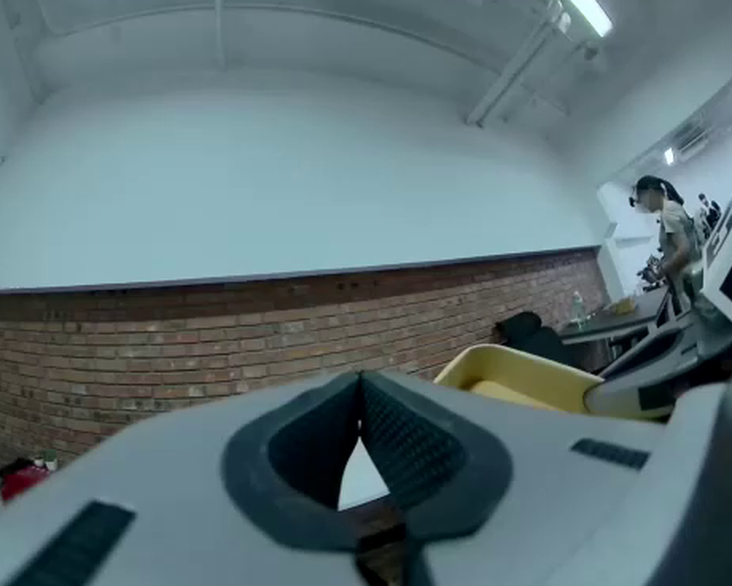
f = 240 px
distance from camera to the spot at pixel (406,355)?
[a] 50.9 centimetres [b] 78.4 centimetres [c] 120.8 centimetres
[c]
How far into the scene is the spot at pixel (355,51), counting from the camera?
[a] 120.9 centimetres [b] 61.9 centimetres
[a]
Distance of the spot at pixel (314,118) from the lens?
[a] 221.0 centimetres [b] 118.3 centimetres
[b]
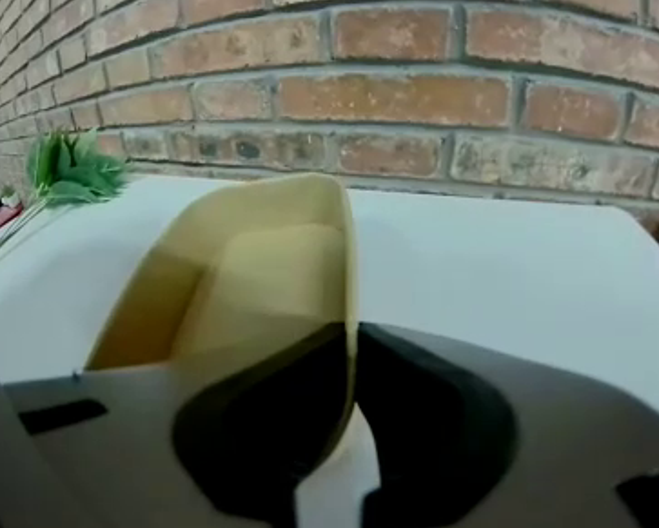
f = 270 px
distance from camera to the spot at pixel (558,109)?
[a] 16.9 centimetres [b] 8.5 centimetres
[a]
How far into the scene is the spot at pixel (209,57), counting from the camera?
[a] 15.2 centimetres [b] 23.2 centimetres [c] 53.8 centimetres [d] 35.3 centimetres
[b]
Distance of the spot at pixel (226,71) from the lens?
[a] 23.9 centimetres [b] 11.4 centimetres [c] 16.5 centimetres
[a]
